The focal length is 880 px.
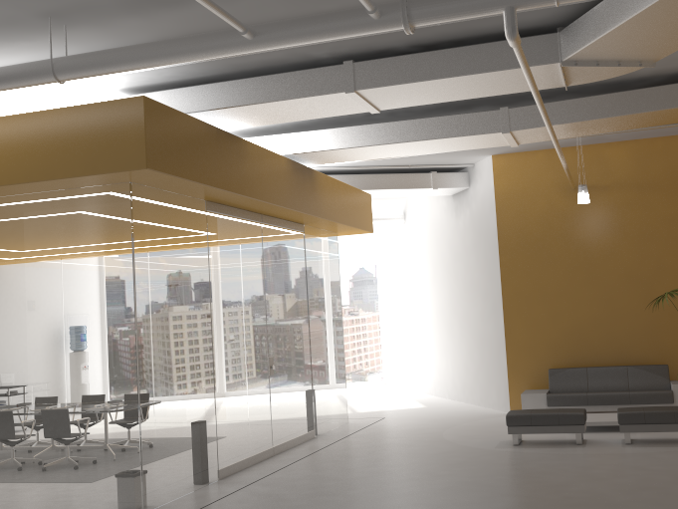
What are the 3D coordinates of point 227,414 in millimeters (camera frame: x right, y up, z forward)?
(-1345, -1932, 10665)

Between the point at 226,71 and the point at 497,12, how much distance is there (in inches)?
150

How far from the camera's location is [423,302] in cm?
1966

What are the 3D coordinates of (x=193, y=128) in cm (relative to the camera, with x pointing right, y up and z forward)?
(-152, 131, 924)

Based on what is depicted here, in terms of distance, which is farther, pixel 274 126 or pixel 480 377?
pixel 480 377

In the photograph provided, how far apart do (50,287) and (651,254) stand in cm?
988

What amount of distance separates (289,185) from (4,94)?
3768 millimetres

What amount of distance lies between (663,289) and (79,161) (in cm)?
1005

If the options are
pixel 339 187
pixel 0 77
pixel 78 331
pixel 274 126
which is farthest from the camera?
pixel 339 187

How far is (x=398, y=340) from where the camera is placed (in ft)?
71.2

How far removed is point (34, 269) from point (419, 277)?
1179cm

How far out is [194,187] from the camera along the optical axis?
31.2ft

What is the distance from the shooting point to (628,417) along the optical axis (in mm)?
11144

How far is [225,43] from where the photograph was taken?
277 inches

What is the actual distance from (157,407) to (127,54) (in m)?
3.69

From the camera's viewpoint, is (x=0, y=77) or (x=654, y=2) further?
(x=0, y=77)

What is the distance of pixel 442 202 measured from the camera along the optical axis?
59.6 feet

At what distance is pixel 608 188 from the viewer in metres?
14.9

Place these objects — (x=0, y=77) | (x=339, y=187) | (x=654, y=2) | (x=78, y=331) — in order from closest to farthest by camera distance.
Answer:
(x=654, y=2) < (x=0, y=77) < (x=78, y=331) < (x=339, y=187)

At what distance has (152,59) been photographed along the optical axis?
725 cm

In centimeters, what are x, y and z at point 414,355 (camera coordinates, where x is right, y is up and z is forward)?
(175, -233, 2048)

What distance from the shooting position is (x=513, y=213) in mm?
15375

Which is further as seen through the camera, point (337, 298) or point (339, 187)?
point (337, 298)
